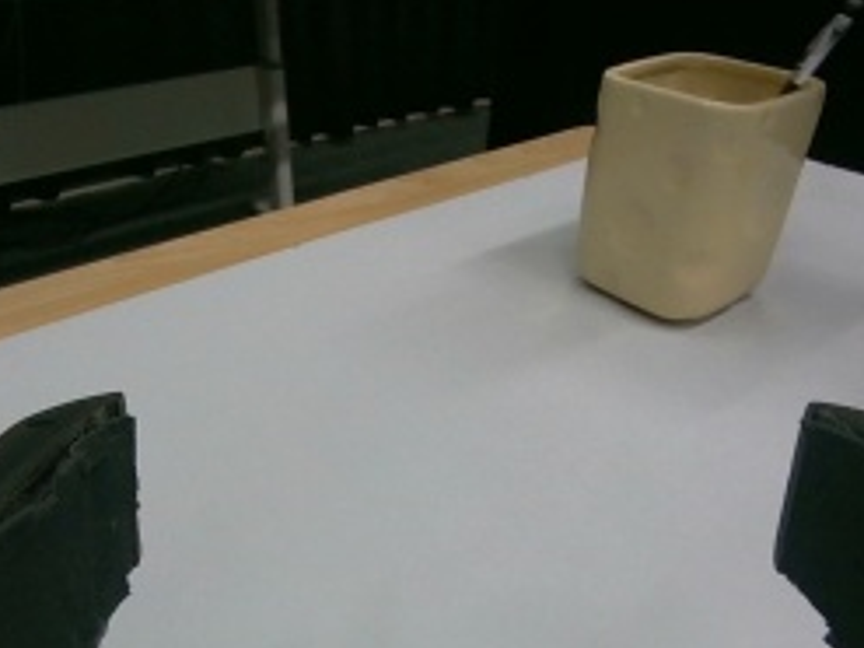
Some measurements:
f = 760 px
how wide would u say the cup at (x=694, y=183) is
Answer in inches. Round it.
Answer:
It's about 4 in across.
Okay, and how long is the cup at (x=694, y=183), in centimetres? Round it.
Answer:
Somewhere around 14 cm.
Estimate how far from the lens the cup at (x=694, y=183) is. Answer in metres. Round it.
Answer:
Roughly 0.34 m from the viewpoint.
